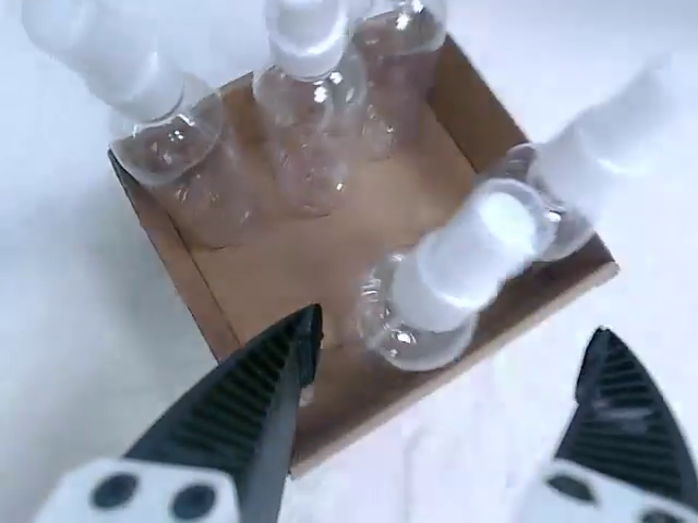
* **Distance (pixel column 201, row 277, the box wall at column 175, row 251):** 2.7 cm.
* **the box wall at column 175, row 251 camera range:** 22.2 cm.
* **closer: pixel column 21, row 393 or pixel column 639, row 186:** Pixel column 21, row 393.
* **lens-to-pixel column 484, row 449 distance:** 23.6 cm.
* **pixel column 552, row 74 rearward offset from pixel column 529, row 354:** 4.6 cm.
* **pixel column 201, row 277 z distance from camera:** 24.5 cm.
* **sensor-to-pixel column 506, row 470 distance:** 23.4 cm.
